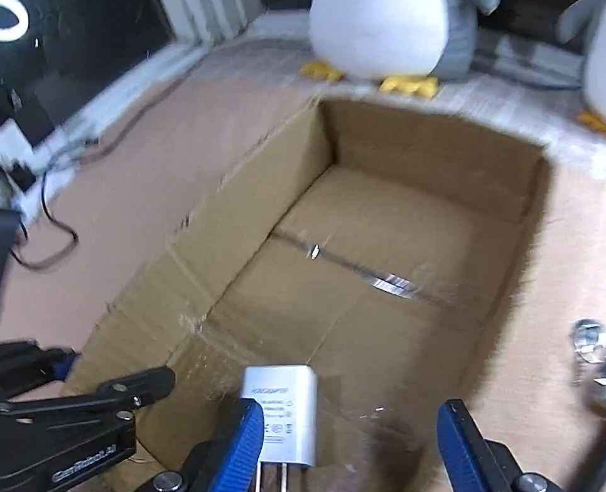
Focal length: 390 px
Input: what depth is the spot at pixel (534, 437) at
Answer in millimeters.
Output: Maybe 152 millimetres.
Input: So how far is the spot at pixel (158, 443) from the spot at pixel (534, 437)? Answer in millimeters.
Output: Around 209 millimetres.
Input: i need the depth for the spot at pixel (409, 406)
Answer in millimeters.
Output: 176 millimetres from the camera.
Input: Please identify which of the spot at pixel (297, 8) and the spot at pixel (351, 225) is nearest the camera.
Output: Pretty sure it's the spot at pixel (351, 225).
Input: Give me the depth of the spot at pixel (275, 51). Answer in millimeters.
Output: Looks like 505 millimetres.
